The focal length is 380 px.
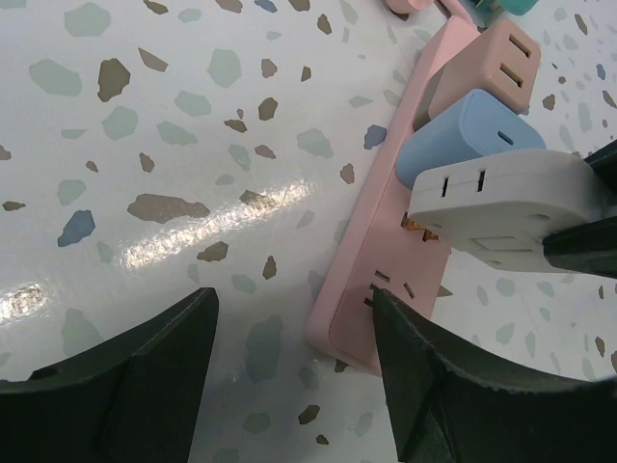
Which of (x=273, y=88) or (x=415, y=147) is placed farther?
(x=273, y=88)

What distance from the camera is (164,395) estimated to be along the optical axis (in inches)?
3.68

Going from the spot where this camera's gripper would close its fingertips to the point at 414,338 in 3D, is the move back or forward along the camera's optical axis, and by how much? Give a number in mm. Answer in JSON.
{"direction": "back", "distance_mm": 54}

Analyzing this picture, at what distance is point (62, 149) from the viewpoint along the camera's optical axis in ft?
0.47

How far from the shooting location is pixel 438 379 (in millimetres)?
76

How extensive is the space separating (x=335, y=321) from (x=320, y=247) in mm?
44

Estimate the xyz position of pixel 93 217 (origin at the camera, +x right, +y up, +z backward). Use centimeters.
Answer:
(-8.5, 0.7, -14.3)

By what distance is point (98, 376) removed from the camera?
68mm

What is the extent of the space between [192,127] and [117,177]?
38 mm

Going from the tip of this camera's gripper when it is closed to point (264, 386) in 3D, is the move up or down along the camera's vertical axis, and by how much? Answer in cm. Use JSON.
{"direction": "down", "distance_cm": 3.8}

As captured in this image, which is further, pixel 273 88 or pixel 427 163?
pixel 273 88

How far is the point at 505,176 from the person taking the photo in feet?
0.34

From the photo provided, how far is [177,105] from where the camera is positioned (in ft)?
0.54

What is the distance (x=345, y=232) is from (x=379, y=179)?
0.03m

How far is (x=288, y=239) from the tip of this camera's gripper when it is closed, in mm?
33

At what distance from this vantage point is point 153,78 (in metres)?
0.16

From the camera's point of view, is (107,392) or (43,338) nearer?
(107,392)

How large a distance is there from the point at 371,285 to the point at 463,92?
8.6cm

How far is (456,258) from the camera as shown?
21.0 cm

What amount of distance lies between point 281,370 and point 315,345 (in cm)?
1.9

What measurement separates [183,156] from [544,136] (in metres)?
0.25

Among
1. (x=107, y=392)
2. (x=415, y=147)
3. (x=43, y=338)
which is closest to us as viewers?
(x=107, y=392)

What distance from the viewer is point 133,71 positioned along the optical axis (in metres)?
0.16

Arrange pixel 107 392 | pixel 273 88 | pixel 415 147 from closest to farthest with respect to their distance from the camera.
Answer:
pixel 107 392, pixel 415 147, pixel 273 88

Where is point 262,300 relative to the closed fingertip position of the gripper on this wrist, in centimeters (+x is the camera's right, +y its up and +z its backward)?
(-1.4, -0.4, -1.4)

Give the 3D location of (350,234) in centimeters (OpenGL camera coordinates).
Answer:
(1.6, 0.0, -17.3)

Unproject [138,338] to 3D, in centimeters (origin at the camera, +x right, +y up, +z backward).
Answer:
(-4.4, -2.6, -9.3)
